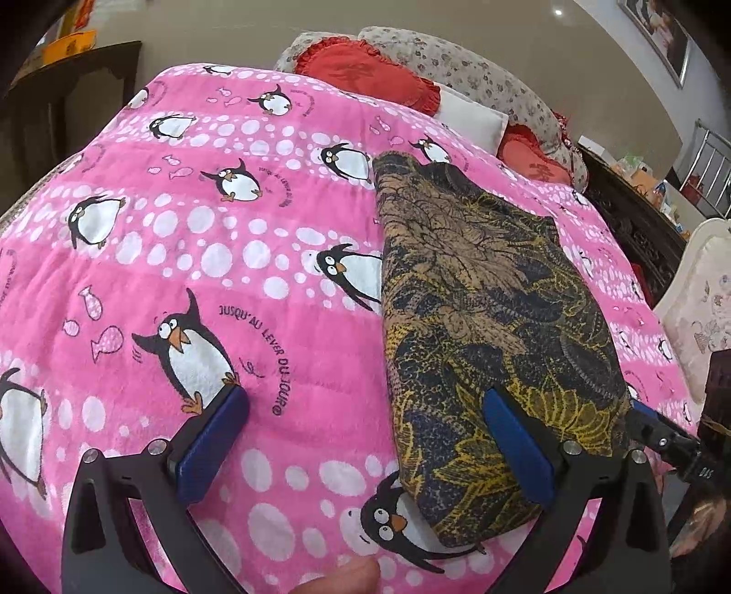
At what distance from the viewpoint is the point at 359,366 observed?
0.13m

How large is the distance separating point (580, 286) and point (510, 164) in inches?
32.21

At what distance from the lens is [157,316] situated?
0.347ft

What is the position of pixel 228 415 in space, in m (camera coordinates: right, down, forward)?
(-0.048, 0.038, 0.086)

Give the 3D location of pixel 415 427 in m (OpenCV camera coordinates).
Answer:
(0.019, 0.046, 0.100)

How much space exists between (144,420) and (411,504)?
0.370ft

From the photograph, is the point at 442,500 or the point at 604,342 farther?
the point at 604,342

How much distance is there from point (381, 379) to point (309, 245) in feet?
0.30

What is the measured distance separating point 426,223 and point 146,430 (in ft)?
0.64

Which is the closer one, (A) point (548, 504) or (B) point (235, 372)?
(A) point (548, 504)

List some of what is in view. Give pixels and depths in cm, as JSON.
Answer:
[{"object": "bed", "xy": [183, 229], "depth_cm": 14.0}, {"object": "cloth", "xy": [484, 320], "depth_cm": 14.1}]

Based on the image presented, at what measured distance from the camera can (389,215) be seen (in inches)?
7.18

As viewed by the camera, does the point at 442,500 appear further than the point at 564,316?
No

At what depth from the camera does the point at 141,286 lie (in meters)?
0.11

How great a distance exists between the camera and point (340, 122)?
0.839 ft

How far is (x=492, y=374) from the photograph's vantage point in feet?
0.39

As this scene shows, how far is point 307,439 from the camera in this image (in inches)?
4.04

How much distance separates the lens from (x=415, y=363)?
0.12m
